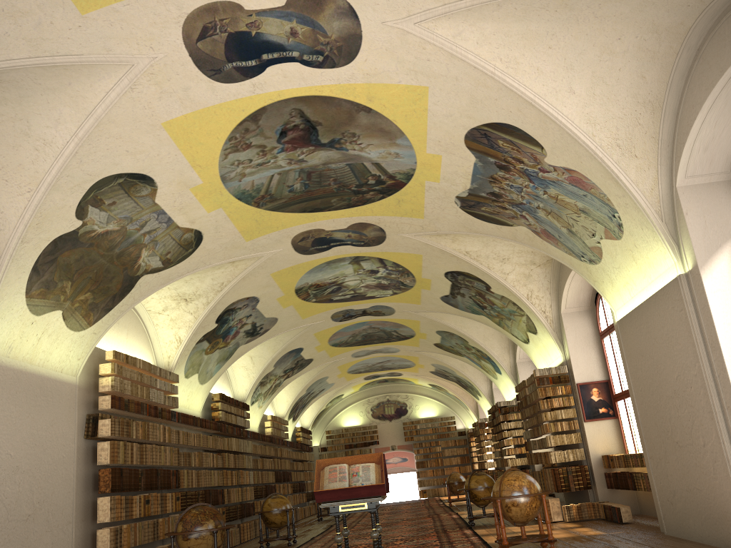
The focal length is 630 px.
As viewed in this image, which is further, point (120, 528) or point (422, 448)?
point (422, 448)

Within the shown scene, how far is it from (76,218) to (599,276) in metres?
9.73

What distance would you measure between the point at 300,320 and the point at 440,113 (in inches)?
519

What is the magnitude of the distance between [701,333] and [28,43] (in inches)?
388

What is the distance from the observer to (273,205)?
13726 mm

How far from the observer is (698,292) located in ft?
30.5

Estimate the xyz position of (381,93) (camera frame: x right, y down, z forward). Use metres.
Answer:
(0.26, -3.09, 10.10)

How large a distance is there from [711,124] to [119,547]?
42.9 ft

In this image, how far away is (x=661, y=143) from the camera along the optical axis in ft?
31.2

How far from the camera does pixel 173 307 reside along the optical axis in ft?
55.7

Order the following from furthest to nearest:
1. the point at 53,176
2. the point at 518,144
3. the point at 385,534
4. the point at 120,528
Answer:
the point at 385,534 → the point at 120,528 → the point at 518,144 → the point at 53,176

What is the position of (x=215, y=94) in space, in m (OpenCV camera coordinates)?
(-2.31, -2.95, 9.72)

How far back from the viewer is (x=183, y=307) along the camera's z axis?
17.1 metres

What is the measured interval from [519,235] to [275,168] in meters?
5.44

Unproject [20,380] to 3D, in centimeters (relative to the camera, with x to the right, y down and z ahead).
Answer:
(-608, 166, 1114)

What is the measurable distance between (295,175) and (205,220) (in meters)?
2.21

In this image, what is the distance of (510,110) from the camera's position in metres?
9.77

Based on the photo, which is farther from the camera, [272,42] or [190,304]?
[190,304]

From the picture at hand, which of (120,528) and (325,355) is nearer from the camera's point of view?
(120,528)

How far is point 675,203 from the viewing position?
964 cm

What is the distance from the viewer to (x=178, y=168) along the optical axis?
36.8 feet

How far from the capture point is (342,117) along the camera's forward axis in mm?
10823

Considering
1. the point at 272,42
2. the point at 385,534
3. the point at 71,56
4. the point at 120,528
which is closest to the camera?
the point at 71,56
